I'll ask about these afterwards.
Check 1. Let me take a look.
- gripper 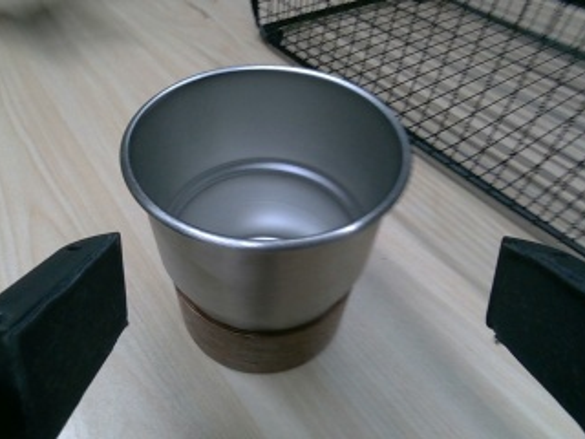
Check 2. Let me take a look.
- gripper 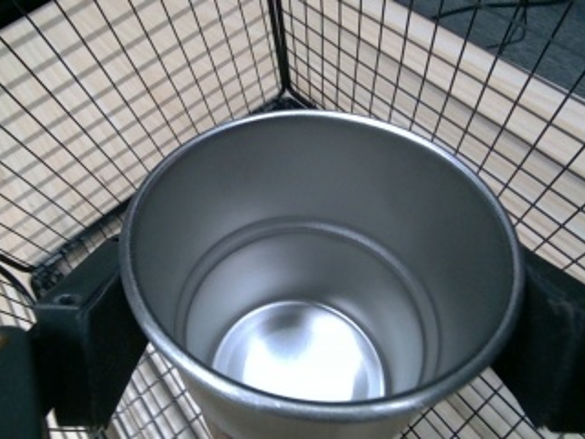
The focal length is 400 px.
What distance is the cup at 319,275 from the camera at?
127 millimetres, roughly.
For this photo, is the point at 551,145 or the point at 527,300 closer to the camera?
Closer: the point at 527,300
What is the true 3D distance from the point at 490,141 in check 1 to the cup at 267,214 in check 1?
Approximately 168 millimetres.
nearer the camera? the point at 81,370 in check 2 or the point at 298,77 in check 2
The point at 81,370 in check 2, I think.
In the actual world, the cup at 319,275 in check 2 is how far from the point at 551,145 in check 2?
The distance is about 189 millimetres.
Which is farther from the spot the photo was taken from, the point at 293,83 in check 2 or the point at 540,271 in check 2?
The point at 293,83 in check 2 sits farther back.
